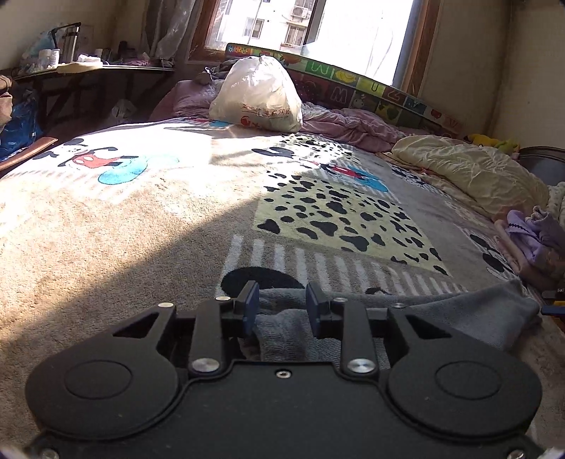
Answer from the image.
1. Can you measure the white plastic bag at (258, 95) to the cream quilt at (470, 173), in inches?
34.5 inches
2. Which of the cartoon-print blanket at (123, 219) and the white plastic bag at (258, 95) is the camera farther from?
The white plastic bag
3. Do you think the cream quilt at (470, 173) or the grey knitted garment at (477, 311) is closer to the camera?
The grey knitted garment
